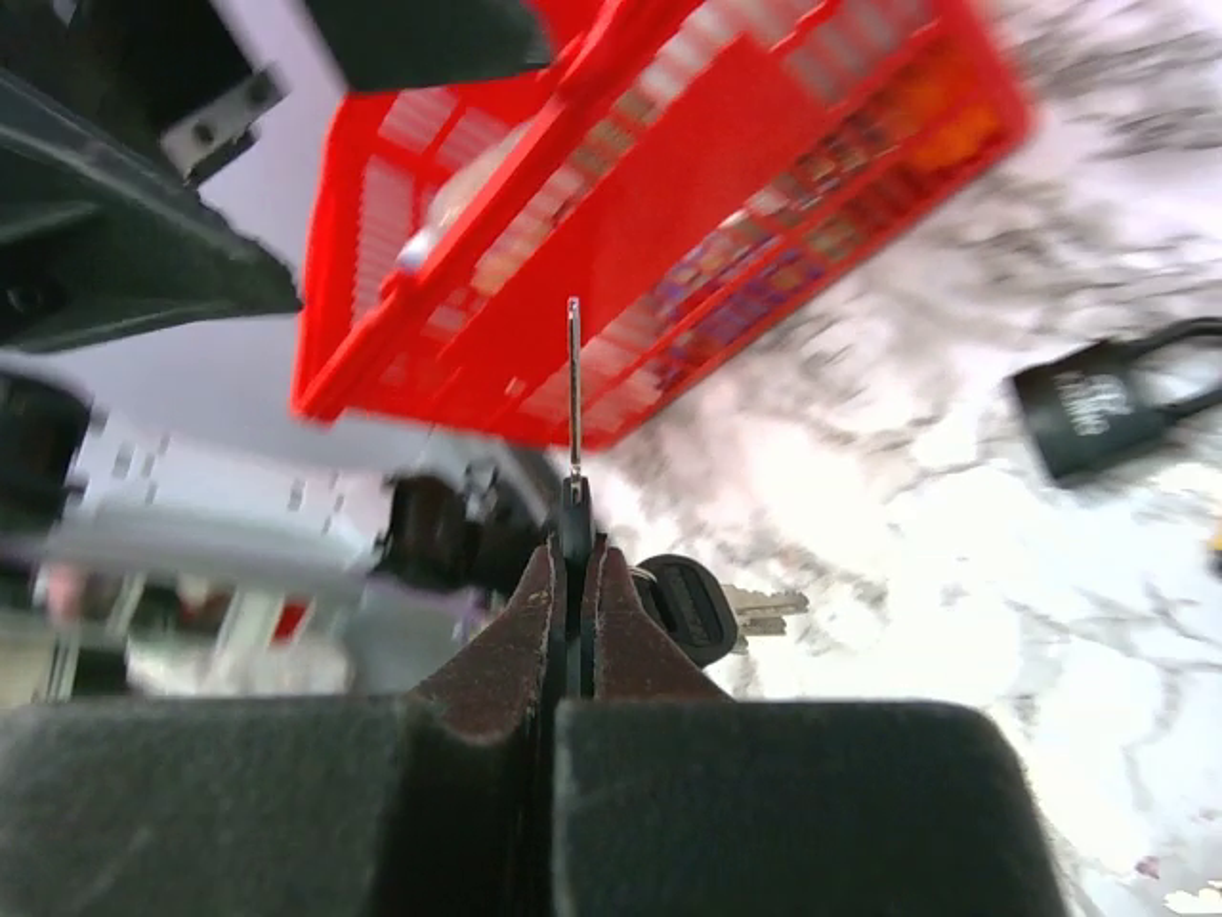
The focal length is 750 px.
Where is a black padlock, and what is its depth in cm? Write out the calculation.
Position in the image: (1089, 411)
Edges: (1111, 341), (1151, 448)
Span in the image = √((1151 − 1111)² + (448 − 341)²) = 114 px
True span ≈ 5.0 cm
Distance = focal length × true span / span in the image = 750 × 5.0 / 114 = 32.9 cm
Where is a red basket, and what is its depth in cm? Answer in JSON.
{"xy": [718, 153], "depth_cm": 36.4}
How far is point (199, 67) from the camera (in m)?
0.197
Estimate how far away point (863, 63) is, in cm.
33.7
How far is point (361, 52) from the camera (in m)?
0.207
